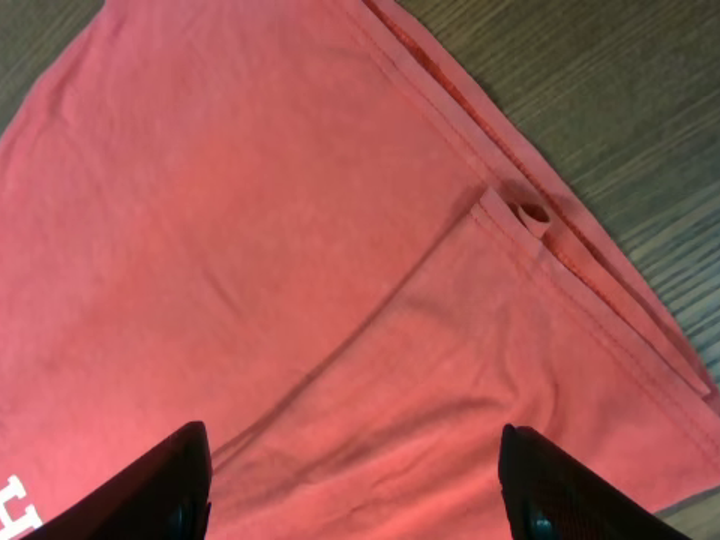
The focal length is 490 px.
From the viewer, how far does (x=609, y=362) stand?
215 millimetres

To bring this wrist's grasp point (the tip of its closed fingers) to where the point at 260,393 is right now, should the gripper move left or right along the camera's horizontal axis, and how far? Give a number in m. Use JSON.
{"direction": "left", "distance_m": 0.055}

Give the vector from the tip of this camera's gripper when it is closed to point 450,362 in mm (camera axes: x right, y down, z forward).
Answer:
(43, 10, 141)

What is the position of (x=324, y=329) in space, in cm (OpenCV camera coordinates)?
(-1.8, 3.1, 25.2)

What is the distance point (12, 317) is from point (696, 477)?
1.246 feet

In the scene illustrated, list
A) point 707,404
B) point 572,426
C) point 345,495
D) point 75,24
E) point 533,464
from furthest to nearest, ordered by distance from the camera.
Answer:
point 75,24
point 345,495
point 572,426
point 707,404
point 533,464

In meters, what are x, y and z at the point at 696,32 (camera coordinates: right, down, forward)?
(0.143, -0.101, 0.202)

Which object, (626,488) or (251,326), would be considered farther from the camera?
(251,326)

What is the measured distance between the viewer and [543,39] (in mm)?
218

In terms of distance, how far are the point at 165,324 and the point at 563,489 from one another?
0.250 metres

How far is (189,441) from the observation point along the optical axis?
0.084 metres

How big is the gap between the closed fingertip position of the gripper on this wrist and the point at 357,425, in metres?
0.161

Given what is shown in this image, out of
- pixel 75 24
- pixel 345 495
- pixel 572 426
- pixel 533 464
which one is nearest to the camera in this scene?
pixel 533 464

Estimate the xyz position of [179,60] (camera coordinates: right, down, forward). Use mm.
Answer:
(-98, -114, 265)

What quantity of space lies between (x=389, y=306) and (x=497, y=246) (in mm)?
60

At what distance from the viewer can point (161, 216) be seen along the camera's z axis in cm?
27.3

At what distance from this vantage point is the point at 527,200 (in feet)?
0.730

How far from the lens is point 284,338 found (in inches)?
10.15

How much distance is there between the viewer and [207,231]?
0.873 feet

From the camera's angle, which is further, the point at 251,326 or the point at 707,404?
the point at 251,326

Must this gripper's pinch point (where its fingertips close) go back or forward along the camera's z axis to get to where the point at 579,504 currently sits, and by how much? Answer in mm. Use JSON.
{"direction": "back", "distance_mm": 31}

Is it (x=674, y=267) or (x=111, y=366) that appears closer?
(x=674, y=267)

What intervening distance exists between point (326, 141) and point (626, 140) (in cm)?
13.9

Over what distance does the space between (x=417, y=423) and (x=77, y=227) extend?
8.88 inches

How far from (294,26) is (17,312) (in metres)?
0.242

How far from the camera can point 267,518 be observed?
0.266 m

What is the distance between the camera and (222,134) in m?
0.261
